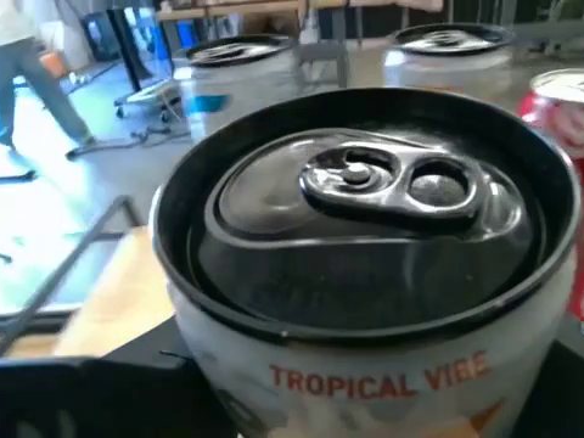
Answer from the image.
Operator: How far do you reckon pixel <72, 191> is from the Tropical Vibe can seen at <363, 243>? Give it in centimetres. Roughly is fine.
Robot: 298
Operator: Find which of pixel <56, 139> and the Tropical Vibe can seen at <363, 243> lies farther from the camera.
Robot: pixel <56, 139>
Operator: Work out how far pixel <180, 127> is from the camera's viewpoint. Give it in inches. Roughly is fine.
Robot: 130
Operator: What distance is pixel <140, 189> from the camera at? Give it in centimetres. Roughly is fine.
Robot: 258
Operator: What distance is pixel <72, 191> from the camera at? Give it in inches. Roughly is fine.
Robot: 106
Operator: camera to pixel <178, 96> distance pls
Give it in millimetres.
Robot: 3500
